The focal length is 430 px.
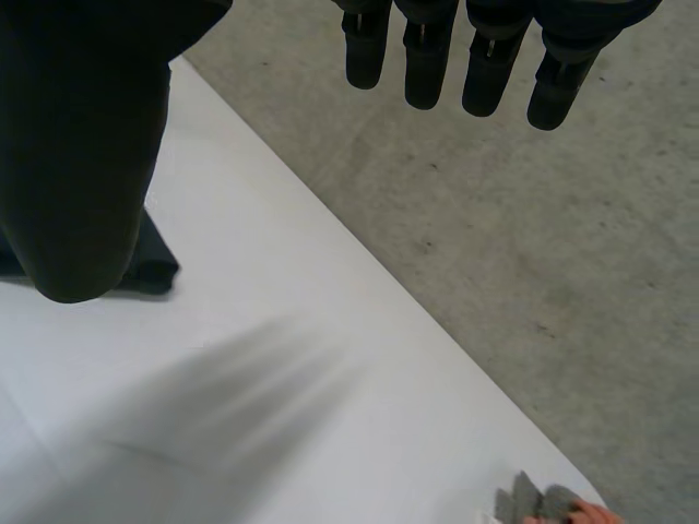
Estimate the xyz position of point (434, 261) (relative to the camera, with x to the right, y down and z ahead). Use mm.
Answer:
(138, 5, 674)

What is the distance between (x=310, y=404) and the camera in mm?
338

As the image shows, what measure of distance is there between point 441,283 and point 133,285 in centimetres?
47.4

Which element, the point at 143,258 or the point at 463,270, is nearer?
the point at 143,258

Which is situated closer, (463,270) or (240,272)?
(240,272)

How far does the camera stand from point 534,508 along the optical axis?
1.398 feet

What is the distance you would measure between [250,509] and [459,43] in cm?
63.0

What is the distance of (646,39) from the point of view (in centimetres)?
53.0

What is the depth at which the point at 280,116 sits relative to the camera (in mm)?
750

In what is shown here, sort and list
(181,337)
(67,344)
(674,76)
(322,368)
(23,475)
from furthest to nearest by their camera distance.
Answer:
(674,76), (322,368), (181,337), (67,344), (23,475)

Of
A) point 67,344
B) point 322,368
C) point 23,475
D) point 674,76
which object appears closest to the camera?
point 23,475

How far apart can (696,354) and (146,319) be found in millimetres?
648

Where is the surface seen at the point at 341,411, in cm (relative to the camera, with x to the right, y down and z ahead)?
(-0.4, 12.6, 35.5)

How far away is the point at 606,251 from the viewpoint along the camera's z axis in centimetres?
57.7

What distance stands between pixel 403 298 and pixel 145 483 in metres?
0.481

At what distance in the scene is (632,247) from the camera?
564mm

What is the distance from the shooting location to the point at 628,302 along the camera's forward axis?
1.883ft

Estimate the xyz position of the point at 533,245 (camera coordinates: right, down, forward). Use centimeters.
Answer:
(26.8, -1.9, 61.3)

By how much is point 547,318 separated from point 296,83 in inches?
21.58

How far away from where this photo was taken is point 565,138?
58.0 centimetres

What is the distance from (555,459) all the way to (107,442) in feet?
1.936

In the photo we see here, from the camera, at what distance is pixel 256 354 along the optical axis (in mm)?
340
